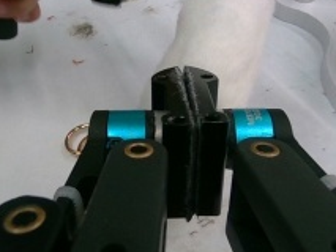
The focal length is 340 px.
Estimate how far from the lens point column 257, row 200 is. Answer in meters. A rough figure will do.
0.07 m
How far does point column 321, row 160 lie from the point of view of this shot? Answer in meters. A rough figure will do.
0.22 m
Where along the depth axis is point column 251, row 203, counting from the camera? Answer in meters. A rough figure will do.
0.07 m
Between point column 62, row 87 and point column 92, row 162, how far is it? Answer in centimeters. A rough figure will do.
22 cm
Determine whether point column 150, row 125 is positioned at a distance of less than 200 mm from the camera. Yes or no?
Yes
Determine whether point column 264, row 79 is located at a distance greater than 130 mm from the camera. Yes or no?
Yes
